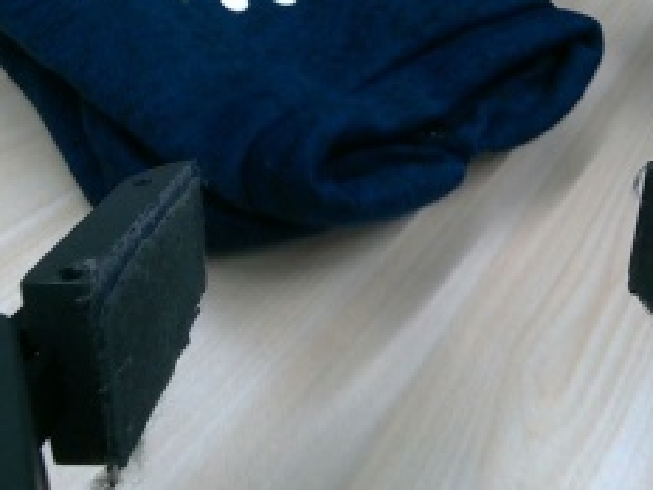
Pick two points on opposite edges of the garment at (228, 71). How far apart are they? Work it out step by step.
Physical size: about 19.2 cm
Endpoints: (40, 112), (549, 3)
Size in pixels = sqrt((549 - 40)^2 + (112 - 3)^2) = 521 px
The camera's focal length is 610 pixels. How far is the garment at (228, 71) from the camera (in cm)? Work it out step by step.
Depth = focal length * physical size / size in pixels = 610 * 19.2 / 521 = 22.5 cm
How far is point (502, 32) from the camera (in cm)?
22.8
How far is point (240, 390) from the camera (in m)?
0.17
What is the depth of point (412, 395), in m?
0.17
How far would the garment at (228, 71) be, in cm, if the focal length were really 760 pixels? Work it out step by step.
Depth = focal length * physical size / size in pixels = 760 * 19.2 / 521 = 28.0 cm
